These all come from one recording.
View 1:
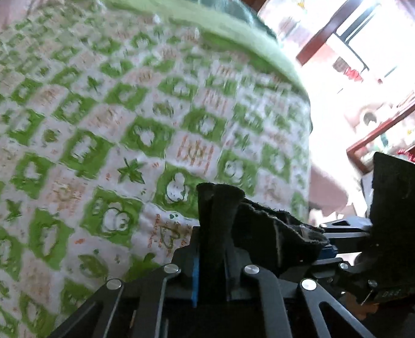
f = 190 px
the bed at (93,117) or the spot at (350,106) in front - The bed at (93,117).
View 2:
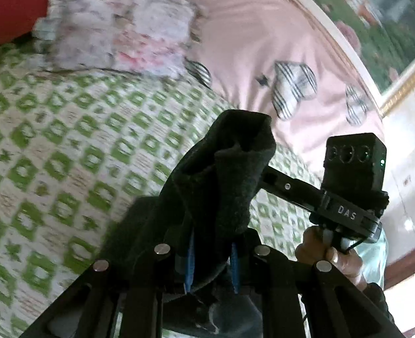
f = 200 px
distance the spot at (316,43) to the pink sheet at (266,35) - 0.217 metres.
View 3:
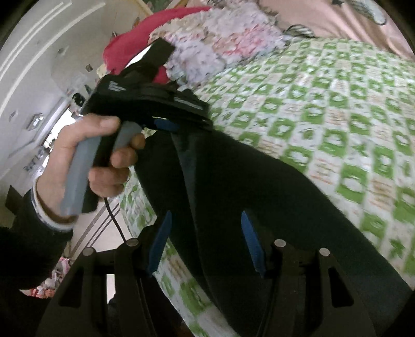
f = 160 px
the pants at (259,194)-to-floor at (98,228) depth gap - 1.600 metres.
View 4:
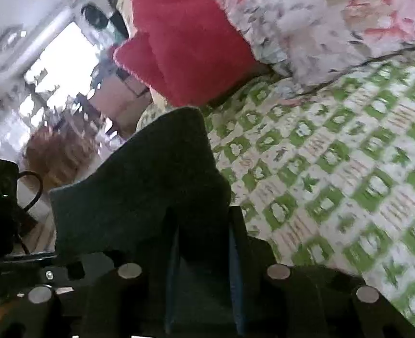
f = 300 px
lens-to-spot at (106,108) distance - 2.636 metres.
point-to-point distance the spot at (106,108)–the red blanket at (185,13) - 2.382 metres.
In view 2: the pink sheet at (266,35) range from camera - 0.483 metres.
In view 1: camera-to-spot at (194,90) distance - 0.218 metres.
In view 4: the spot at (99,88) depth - 2.598 metres.
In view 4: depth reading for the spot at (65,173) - 4.230 metres.
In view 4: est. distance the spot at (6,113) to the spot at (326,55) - 5.297 metres.
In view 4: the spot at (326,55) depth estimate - 0.391 metres.
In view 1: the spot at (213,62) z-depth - 0.262 metres.
